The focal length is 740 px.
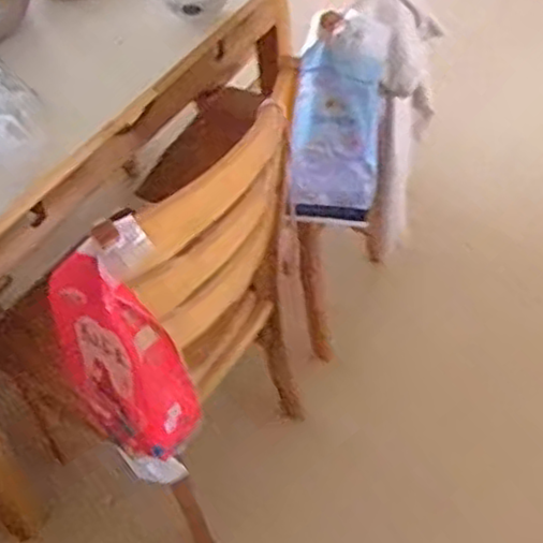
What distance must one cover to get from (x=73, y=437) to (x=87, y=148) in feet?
1.910

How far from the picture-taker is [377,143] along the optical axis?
1.219 m

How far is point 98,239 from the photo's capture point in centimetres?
79.6

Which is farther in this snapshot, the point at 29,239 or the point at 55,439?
the point at 55,439

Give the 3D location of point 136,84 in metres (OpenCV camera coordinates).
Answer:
(-0.275, -0.381, 1.494)

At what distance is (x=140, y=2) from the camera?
1.491 meters

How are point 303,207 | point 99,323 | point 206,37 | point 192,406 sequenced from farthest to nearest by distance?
point 206,37
point 303,207
point 192,406
point 99,323

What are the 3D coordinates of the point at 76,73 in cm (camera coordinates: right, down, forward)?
(-39.7, -40.3, 149.3)

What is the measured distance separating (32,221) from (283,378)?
0.645 metres

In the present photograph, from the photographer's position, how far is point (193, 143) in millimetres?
1821

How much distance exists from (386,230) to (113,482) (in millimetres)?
727

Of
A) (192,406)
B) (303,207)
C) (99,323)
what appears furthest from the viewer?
(303,207)

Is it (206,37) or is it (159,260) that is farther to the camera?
(206,37)

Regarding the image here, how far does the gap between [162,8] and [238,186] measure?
643 millimetres

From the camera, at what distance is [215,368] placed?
4.233 feet

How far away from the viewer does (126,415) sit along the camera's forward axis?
949 mm

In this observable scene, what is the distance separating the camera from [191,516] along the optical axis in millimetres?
1534

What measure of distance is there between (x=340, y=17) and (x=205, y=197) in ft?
1.281

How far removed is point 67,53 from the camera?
1.497m

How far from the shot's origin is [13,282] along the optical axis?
4.627 ft

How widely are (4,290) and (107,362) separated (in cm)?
59.1

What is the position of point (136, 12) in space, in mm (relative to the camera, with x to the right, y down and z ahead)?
(-273, -524, 1475)
